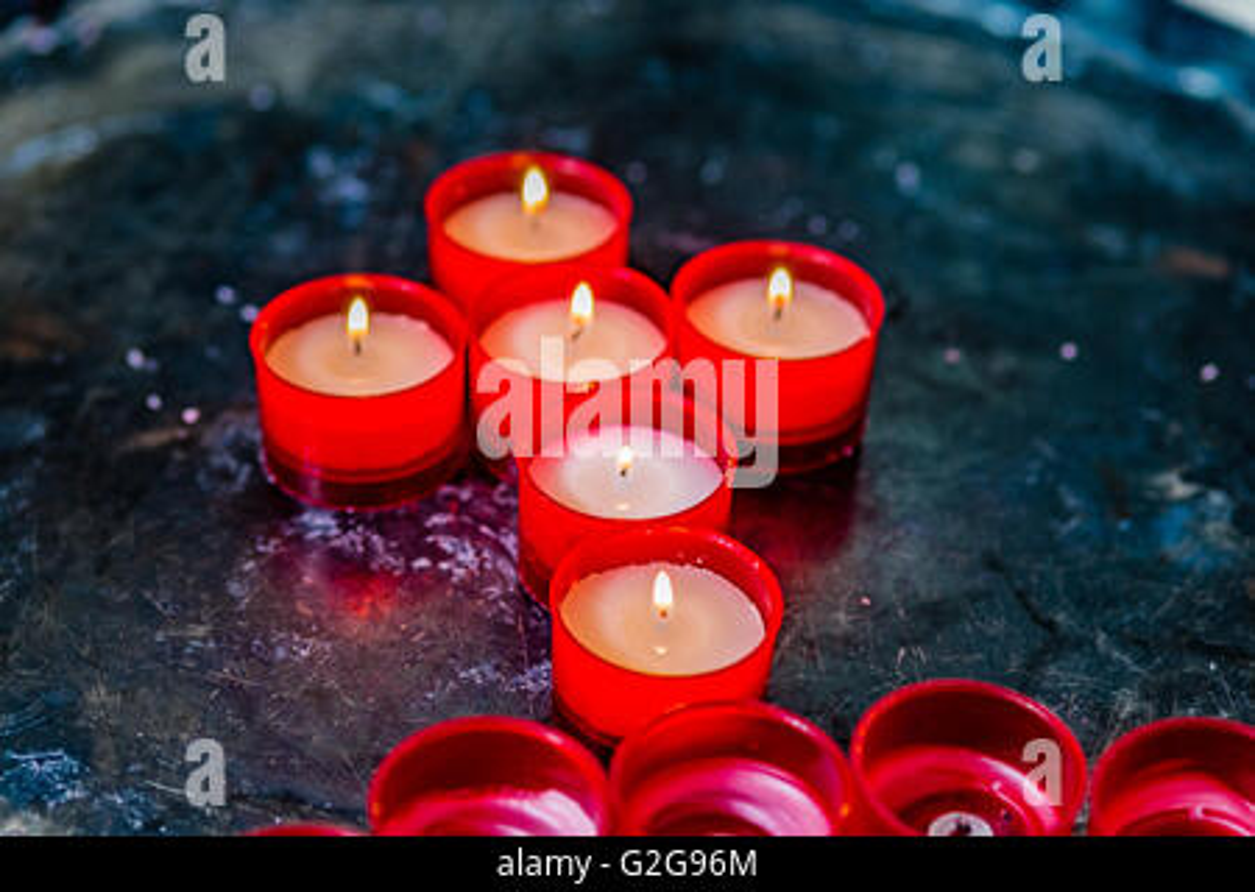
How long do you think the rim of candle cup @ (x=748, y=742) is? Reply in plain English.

Around 1.5 in long.

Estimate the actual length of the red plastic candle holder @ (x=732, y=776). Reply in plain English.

Around 1.6 in, longest side.

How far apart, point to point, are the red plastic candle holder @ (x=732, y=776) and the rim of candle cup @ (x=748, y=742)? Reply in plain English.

Approximately 0.3 in.

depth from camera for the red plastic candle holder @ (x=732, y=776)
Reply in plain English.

The camera is 17.1 in from the red plastic candle holder @ (x=732, y=776).

